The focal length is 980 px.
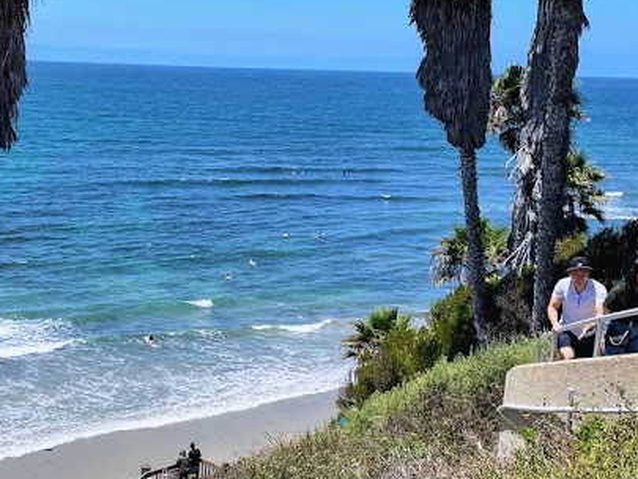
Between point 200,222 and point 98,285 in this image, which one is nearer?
point 98,285

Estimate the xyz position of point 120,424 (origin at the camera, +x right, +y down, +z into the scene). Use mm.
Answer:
(-5666, 5300, 27480)

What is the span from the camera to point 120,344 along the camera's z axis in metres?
35.0

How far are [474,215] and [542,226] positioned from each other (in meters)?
2.04

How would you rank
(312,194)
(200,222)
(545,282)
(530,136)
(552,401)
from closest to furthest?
(552,401) < (545,282) < (530,136) < (200,222) < (312,194)

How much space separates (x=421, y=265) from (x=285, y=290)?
9300 mm

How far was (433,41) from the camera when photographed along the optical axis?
20.7 metres

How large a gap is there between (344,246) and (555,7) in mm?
35581

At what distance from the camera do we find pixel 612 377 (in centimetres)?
932

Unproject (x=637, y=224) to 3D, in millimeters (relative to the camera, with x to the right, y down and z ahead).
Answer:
(6764, -284, 22203)

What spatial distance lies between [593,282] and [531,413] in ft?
4.92

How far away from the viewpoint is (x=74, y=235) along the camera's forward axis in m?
52.1

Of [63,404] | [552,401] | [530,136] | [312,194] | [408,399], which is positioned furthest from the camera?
[312,194]

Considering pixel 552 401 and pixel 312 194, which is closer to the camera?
pixel 552 401

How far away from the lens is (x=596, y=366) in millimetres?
9457

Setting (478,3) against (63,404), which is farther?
(63,404)

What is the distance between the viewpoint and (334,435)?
524 inches

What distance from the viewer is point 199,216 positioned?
5978 centimetres

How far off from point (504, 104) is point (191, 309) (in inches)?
671

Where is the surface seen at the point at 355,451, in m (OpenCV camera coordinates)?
(0.44, 2.63, 12.20)

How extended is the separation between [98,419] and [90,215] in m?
31.9

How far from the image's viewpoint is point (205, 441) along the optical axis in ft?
86.7

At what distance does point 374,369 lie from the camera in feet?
80.1
